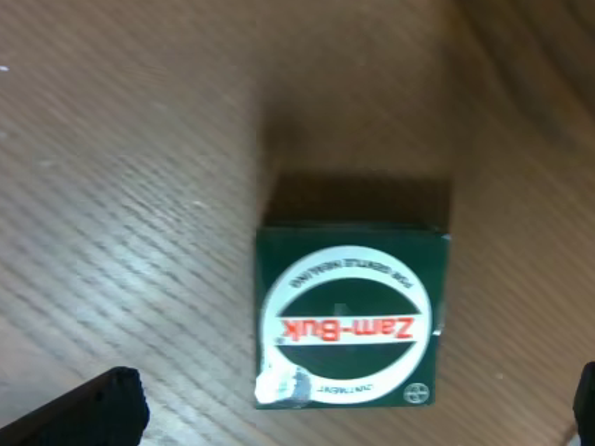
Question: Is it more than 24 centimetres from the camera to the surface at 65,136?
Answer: No

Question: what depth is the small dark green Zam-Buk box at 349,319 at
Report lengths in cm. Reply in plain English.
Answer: The camera is separated from the small dark green Zam-Buk box at 349,319 by 14.3 centimetres.

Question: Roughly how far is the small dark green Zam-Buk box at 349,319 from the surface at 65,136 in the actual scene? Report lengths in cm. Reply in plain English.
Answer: The vector from the small dark green Zam-Buk box at 349,319 to the surface at 65,136 has a length of 11.2 centimetres.

